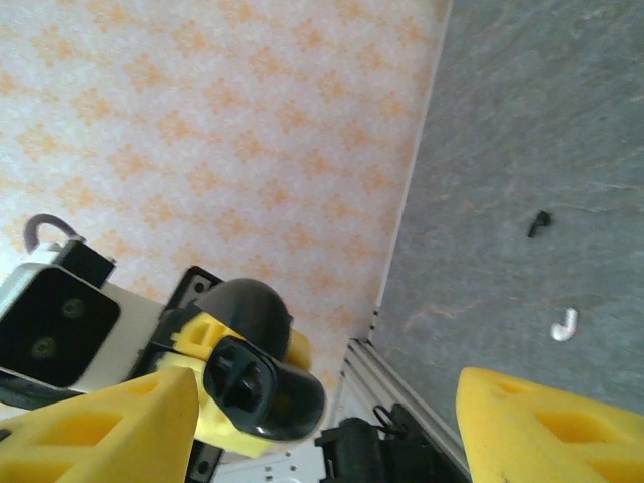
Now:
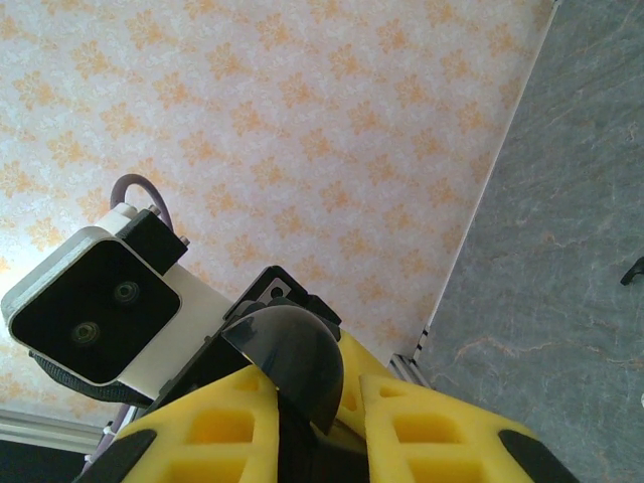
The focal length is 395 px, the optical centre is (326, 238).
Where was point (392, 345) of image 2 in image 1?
[347, 330]
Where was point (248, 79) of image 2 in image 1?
[170, 89]
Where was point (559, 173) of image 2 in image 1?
[471, 148]
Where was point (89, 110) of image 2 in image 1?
[2, 134]
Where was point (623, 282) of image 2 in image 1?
[530, 235]
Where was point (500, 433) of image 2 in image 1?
on the gripper
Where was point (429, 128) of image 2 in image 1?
[354, 119]
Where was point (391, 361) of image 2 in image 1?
[349, 346]
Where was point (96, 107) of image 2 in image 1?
[9, 130]
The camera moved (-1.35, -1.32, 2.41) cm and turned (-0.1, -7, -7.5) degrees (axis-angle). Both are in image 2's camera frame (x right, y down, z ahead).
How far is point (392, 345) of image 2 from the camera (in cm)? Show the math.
Match in image 1: (347, 330)
Lens distortion: small
Without the rotation = (347, 330) rotated by (0.1, 7, 7.5) degrees = (383, 336)
Parallax in x = 383 − 392 = -9 px, too small to triangulate
Depth by eye ≈ 77.5 cm
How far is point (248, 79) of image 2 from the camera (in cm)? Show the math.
Match in image 1: (170, 89)
Lens distortion: small
Without the rotation = (170, 89) rotated by (0.1, 7, 7.5) degrees = (243, 78)
Parallax in x = 243 − 248 = -5 px, too small to triangulate
Depth by eye ≈ 63.7 cm
